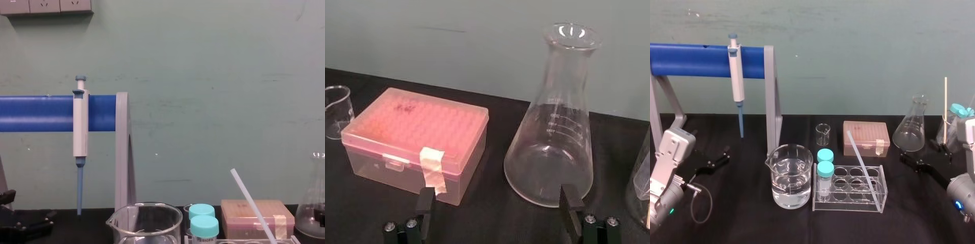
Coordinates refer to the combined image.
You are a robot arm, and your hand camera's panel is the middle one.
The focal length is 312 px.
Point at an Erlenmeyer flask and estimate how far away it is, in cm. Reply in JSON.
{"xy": [551, 130], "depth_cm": 24.9}
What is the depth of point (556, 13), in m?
0.604
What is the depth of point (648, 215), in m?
0.249
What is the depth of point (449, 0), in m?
0.651
